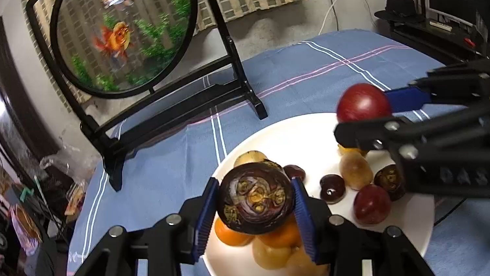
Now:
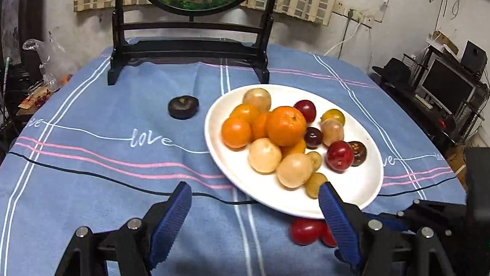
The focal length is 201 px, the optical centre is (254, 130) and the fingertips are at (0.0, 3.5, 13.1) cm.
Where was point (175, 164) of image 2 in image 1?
out of view
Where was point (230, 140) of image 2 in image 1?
[230, 241]
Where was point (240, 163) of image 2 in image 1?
[248, 261]
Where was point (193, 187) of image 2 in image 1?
out of view
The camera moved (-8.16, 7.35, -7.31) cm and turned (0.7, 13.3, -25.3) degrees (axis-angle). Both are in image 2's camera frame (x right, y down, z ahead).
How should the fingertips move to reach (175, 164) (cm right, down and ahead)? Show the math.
Same point in image 1: out of view, so can't triangulate
Depth by eye ≈ 20.8 cm
Right of the camera ≈ -8.7 cm
Down from the camera ≈ 3.8 cm
Offset = (right, down, depth) - fingertips = (-8.7, 3.8, 20.8) - (0.0, 3.5, 13.1) = (-8.7, 0.3, 7.7) cm
If I closed now, would that point be between the fingertips? no
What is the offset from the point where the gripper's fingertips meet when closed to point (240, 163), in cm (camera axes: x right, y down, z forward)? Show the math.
Same point in image 1: (248, 261)
Lens distortion: too large to triangulate
Depth by eye ≈ 23.3 cm
Right of the camera = (x - centre x) · depth / focal length = (240 - 254) · 23.3 / 201 = -1.6 cm
Down from the camera = (y - centre y) · depth / focal length = (163 - 130) · 23.3 / 201 = 3.8 cm
Offset = (right, down, depth) - fingertips = (-1.6, 3.8, 23.3) - (0.0, 3.5, 13.1) = (-1.6, 0.3, 10.2) cm
If I closed now, would that point be between the fingertips? no
